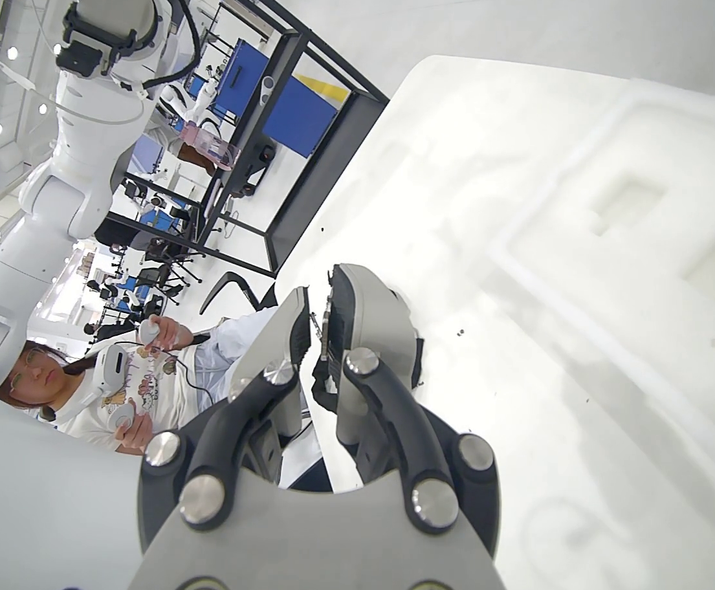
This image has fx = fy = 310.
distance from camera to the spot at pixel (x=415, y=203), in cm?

~49.6 cm

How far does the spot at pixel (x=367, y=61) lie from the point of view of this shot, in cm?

~221.3 cm

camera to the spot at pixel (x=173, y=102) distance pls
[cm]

~242.9 cm

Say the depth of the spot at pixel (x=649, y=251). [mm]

~241 mm

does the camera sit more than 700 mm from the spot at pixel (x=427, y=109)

no

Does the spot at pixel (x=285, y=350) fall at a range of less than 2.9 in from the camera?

no

